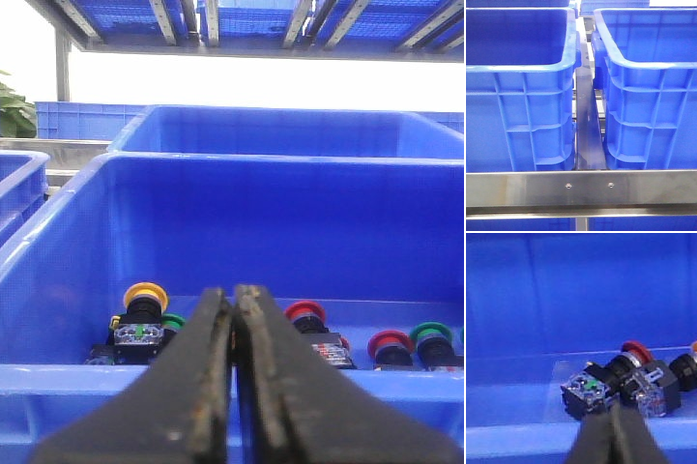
How much further from the camera does the point at column 507, row 335 appear to be than the point at column 693, row 431?
A: 179 mm
B: 342 mm
-> B
What's the distance between the point at column 556, row 384 and the point at column 693, row 431?
A: 317 mm
B: 1360 mm
C: 515 mm
D: 837 mm
-> A
At what distance from the camera does the red-capped button at column 636, row 352 appear?
A: 295 mm
B: 475 mm
C: 183 mm
-> B
Are the camera and the point at column 556, row 384 separated by more than 700 mm?
A: No
B: Yes
-> A
How far is the point at column 649, row 359 from where the picture was taken?
A: 294 mm
B: 116 mm
C: 185 mm
D: 469 mm
-> D
Give me the direct distance from the red-capped button at column 636, row 352 to the point at column 507, row 335.
A: 131 mm
B: 72 mm
-> A
